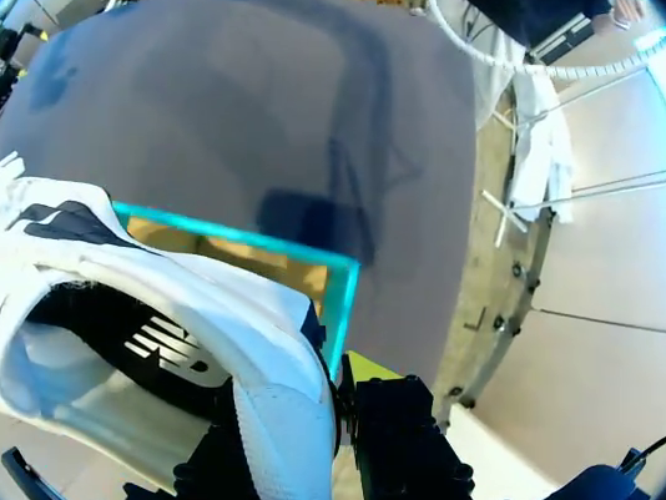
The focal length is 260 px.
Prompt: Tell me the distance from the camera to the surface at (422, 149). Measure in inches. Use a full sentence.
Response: The estimated depth of the surface at (422, 149) from the camera is 17.1 inches.

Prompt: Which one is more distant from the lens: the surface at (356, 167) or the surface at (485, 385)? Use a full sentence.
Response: Comparing the surface at (356, 167) with the surface at (485, 385), the object at greater depth is the surface at (485, 385).

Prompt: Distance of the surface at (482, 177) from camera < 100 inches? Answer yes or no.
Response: Yes

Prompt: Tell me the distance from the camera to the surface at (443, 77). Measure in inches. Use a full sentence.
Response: The surface at (443, 77) appears at a camera distance of 17.8 inches.

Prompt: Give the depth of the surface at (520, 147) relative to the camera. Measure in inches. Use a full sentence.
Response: The distance between the lens and the surface at (520, 147) is 50.1 inches.

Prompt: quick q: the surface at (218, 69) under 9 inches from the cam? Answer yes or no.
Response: No

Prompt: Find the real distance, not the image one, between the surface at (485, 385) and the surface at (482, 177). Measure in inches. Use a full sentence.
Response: The distance from the surface at (485, 385) to the surface at (482, 177) is 47.3 inches.

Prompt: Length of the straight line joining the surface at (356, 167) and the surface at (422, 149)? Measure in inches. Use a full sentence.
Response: Going straight from the surface at (356, 167) to the surface at (422, 149) covers 5.3 inches.

